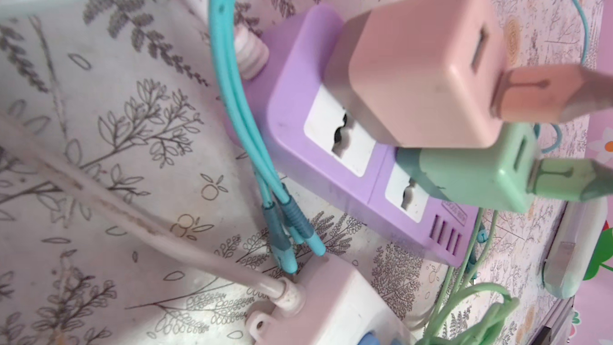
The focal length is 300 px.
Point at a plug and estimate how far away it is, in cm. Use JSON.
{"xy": [417, 64], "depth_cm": 7.5}
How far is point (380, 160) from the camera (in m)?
0.13
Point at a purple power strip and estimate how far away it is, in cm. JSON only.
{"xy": [284, 89], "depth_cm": 9.4}
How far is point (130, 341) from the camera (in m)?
0.10
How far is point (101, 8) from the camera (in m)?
0.09
